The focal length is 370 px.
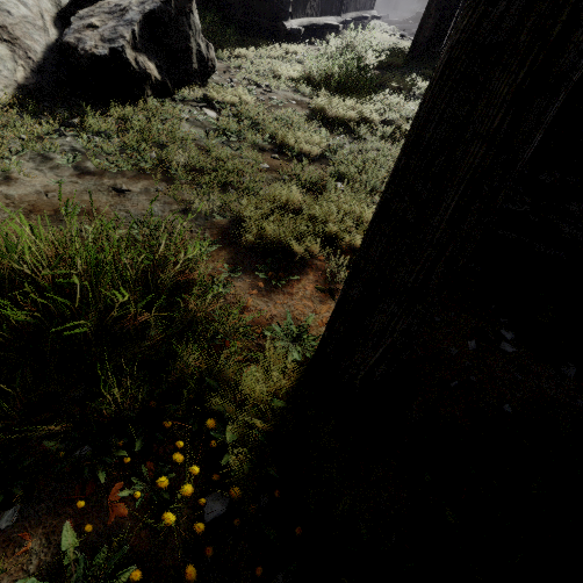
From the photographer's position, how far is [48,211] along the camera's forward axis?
109 inches

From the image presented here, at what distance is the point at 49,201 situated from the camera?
113 inches

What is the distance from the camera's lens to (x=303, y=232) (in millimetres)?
3044

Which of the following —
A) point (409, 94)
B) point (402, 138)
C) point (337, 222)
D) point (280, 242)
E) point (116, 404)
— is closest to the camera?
point (116, 404)

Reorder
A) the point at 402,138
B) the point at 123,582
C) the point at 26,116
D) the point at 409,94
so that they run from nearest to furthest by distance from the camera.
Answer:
the point at 123,582 → the point at 26,116 → the point at 402,138 → the point at 409,94

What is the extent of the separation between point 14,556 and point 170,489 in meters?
0.57

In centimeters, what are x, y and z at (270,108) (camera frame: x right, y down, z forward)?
(-33, -275, 533)

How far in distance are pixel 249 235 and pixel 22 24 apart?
4.46 meters

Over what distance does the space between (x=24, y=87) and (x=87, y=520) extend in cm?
498

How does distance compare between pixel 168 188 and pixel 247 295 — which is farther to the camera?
pixel 168 188

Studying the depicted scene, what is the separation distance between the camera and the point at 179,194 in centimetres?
332

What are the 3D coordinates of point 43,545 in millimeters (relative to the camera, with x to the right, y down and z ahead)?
(-938, 949, 1424)

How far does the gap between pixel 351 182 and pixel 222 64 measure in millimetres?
4998

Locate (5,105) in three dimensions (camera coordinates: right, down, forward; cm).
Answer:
(-333, -217, 393)

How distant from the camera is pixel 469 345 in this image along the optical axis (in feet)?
8.68

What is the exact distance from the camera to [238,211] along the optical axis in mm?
3035

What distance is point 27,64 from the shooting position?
13.8 feet

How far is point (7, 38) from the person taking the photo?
4.02m

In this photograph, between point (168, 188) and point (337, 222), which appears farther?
point (168, 188)

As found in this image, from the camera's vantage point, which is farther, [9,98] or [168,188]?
[9,98]

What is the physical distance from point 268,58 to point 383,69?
3154 millimetres

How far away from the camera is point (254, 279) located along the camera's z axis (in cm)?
271

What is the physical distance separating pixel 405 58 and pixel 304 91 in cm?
625
